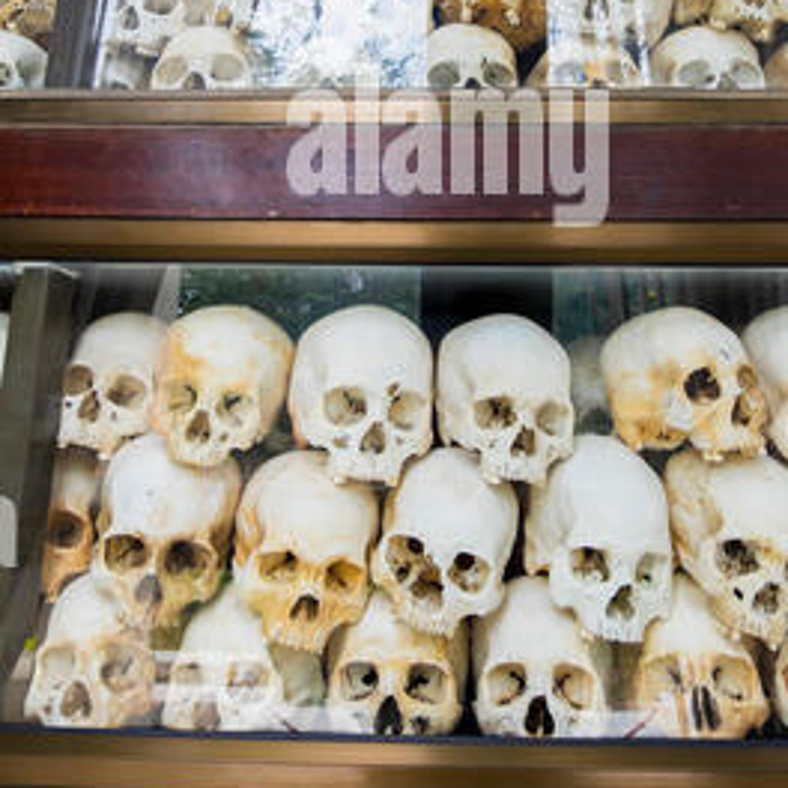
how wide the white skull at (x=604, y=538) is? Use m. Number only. 0.12
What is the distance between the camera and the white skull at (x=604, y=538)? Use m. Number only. 1.38
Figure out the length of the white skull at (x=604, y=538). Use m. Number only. 0.18
